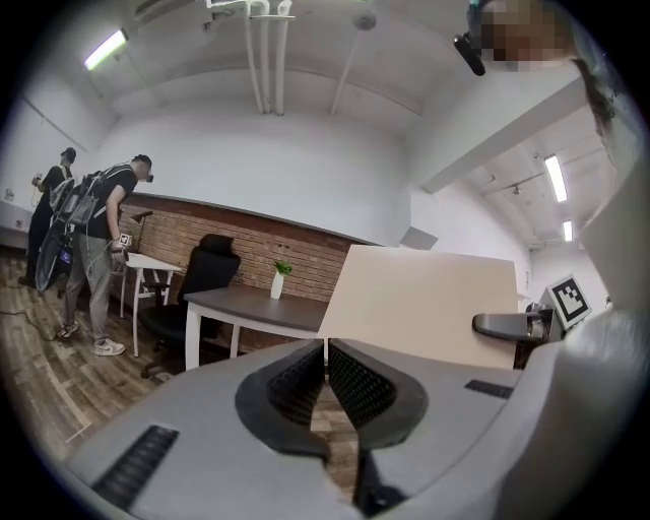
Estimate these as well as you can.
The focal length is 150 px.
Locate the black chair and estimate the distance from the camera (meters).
209,269, 1.18 m
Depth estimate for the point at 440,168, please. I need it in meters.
around 1.18 m
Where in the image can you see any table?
254,308
